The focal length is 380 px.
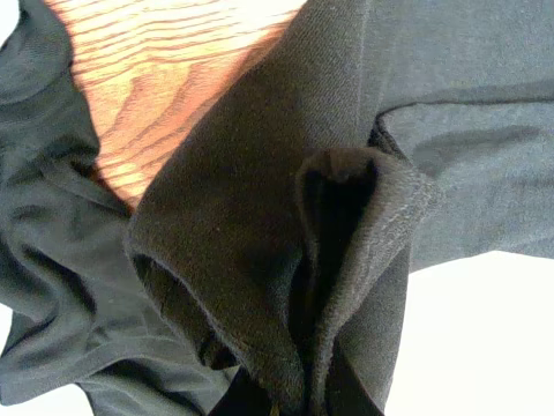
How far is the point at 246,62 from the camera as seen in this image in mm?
191

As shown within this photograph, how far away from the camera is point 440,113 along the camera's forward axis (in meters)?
0.191

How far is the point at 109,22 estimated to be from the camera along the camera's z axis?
0.606ft

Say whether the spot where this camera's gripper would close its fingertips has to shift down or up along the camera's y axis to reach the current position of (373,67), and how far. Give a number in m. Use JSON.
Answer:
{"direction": "up", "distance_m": 0.106}

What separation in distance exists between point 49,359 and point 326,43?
22.4 centimetres

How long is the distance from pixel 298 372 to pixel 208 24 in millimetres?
170

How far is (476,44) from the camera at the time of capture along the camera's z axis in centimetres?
18.4

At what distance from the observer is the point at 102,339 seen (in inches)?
9.31

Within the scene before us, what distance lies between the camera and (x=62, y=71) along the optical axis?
184mm

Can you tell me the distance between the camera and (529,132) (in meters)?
0.195

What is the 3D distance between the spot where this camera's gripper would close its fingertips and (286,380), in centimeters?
2.8

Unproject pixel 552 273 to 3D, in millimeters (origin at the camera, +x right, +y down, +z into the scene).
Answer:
(187, 44, 239)

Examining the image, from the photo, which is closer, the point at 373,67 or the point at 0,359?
the point at 373,67

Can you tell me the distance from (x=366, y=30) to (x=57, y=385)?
0.261 metres

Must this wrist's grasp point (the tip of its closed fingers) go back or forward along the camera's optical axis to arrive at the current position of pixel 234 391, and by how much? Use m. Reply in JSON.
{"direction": "back", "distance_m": 0.033}

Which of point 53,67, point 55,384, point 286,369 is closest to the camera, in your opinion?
point 286,369

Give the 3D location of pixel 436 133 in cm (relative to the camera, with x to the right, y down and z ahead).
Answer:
(8.6, -4.0, 19.6)

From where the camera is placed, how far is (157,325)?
0.766 ft

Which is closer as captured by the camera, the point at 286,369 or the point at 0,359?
the point at 286,369

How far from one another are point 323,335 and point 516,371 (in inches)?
10.85

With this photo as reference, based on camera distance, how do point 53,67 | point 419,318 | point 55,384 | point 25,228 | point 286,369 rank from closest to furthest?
1. point 286,369
2. point 53,67
3. point 25,228
4. point 55,384
5. point 419,318

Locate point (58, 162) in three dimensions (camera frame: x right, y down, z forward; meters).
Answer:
(-0.108, -0.023, 0.193)

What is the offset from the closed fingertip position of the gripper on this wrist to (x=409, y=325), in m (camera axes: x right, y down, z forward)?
(0.086, 0.047, 0.159)

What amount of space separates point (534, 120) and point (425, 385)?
20.2 centimetres

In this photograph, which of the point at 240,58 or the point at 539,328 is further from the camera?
the point at 539,328

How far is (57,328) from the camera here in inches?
8.49

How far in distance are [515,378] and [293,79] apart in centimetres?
28.2
